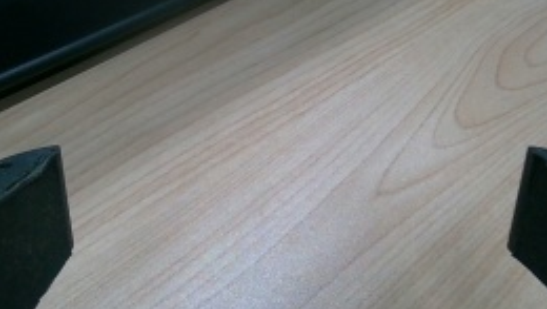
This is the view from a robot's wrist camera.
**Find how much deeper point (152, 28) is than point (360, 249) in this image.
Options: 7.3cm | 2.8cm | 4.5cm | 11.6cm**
11.6cm

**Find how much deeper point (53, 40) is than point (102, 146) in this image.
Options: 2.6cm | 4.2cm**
4.2cm

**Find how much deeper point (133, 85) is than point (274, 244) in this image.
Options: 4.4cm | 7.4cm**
7.4cm

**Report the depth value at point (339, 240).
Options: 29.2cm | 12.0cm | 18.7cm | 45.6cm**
18.7cm

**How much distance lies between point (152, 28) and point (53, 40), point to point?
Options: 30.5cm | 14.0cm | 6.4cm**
6.4cm

